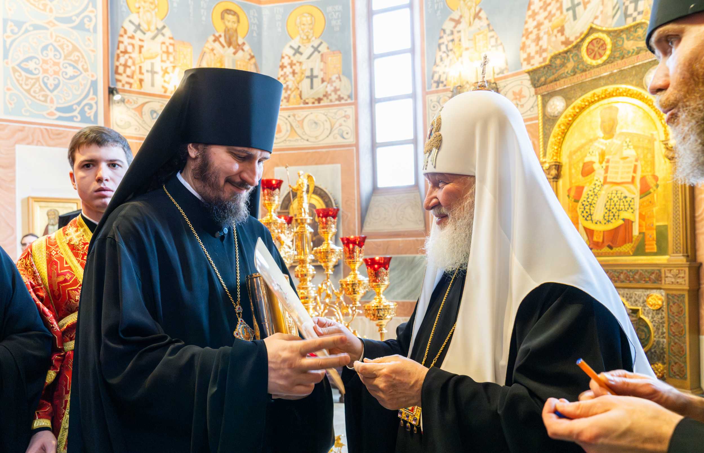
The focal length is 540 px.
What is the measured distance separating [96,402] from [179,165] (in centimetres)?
106

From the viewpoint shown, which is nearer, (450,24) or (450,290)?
(450,290)

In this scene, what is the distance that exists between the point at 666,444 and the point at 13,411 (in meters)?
2.18

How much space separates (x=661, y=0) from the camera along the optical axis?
4.97 feet

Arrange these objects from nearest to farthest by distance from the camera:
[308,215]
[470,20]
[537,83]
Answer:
1. [308,215]
2. [537,83]
3. [470,20]

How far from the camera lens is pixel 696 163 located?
1486 millimetres

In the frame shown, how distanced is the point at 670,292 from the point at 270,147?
5.43 meters

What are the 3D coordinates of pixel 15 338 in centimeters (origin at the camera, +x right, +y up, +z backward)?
(-131, -44, -209)

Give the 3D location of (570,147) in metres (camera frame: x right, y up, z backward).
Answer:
(2.92, 1.05, -7.18)

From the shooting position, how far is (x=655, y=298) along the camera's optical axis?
621 centimetres

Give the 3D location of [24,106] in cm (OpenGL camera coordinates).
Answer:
(-494, 182, -812)

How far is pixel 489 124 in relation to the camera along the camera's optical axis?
79.2 inches

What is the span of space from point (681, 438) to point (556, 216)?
80 cm

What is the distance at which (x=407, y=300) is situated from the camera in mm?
9383

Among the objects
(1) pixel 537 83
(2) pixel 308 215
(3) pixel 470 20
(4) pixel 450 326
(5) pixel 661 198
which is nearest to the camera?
(4) pixel 450 326

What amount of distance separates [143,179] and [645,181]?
5985 mm

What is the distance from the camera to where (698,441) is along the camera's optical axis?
113cm

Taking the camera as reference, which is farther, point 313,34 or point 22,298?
point 313,34

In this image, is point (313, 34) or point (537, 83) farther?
point (313, 34)

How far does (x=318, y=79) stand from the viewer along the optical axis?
10406 millimetres

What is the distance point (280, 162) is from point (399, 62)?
10.0 feet

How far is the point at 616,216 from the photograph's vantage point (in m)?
6.66

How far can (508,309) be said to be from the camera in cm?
182
